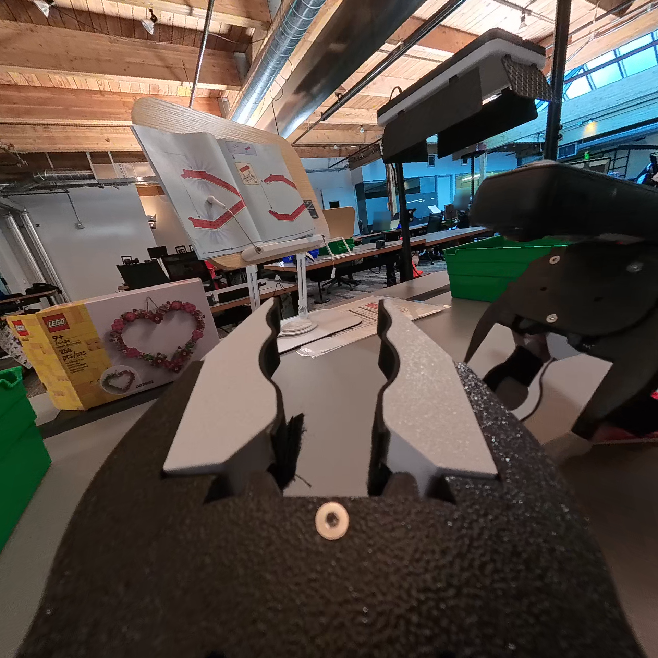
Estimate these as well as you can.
<question>Work out how far the surface at (263, 428) is from the camera's viewpoint. Tell me briefly.</question>
<answer>About 70 mm from the camera.</answer>
<question>Work out how far the surface at (266, 111) is from the camera's viewpoint. Tell me briefly.</question>
<answer>About 4221 mm from the camera.</answer>
<question>Work out how far the surface at (329, 423) is from the camera's viewpoint. Tell me briefly.</question>
<answer>About 270 mm from the camera.</answer>
<question>Work out how far the surface at (31, 614) is from the camera's viewpoint. Tell me briefly.</question>
<answer>About 155 mm from the camera.</answer>
<question>Work out how far the surface at (634, 2) is from the camera's viewpoint. Tell me briefly.</question>
<answer>About 3693 mm from the camera.</answer>
<question>Work out how far the surface at (387, 0) is from the camera's viewpoint. Tell me briefly.</question>
<answer>About 2097 mm from the camera.</answer>
<question>Let me know the depth of the surface at (338, 439). Answer in a sentence.</question>
<answer>I'd estimate 247 mm.</answer>
